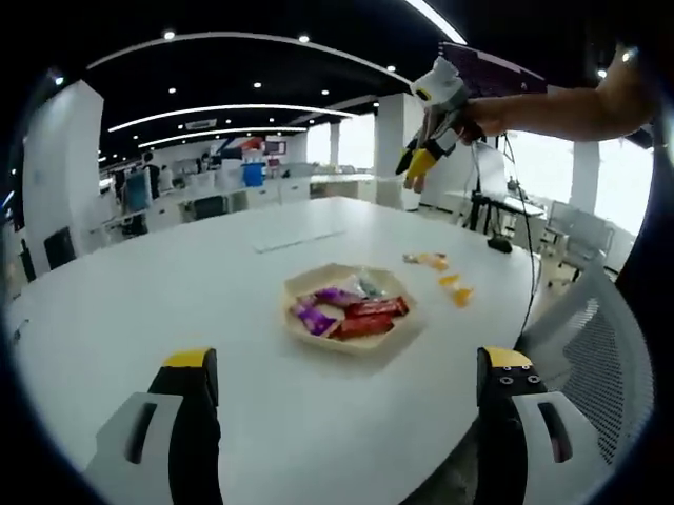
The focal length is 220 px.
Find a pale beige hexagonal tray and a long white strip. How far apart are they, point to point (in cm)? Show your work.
Pale beige hexagonal tray: pixel (326, 276), depth ~ 42.5 cm
Long white strip: pixel (256, 128), depth ~ 551.9 cm
Gap across the image ~ 465.6 cm
Depth gap = 551.9 - 42.5 = 509.4 cm
Total distance = sqrt(gap across the image**2 + depth gap**2) = sqrt(465.6**2 + 509.4**2) = 690.1 cm
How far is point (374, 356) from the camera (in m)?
0.27
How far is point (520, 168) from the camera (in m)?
2.99
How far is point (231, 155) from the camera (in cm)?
467.1
